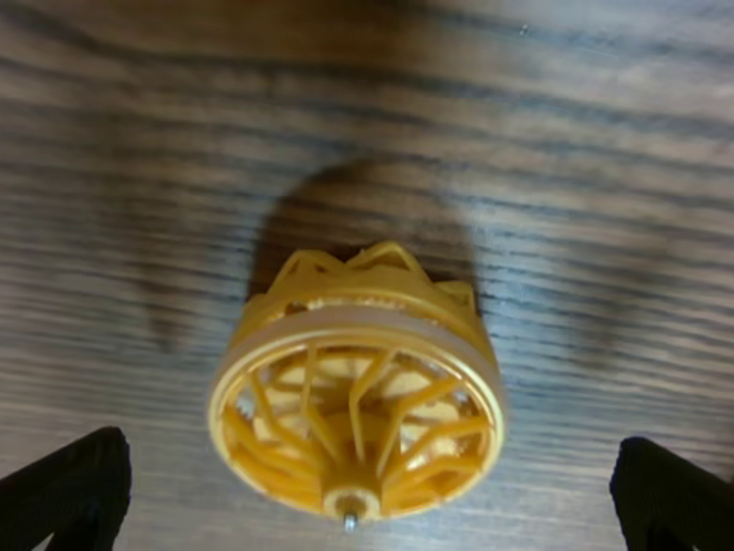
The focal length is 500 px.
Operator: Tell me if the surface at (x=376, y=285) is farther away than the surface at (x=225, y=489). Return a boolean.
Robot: False
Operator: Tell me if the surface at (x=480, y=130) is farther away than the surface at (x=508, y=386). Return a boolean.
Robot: False
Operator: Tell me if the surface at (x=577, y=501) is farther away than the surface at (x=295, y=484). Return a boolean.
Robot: True
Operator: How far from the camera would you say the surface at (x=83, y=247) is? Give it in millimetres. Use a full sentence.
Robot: The camera is separated from the surface at (x=83, y=247) by 95mm.
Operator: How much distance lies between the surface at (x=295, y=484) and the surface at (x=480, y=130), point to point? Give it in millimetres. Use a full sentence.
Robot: The surface at (x=295, y=484) and the surface at (x=480, y=130) sit about 71mm from each other.
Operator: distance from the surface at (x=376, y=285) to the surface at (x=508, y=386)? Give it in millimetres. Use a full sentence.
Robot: The vector from the surface at (x=376, y=285) to the surface at (x=508, y=386) has a length of 48mm.
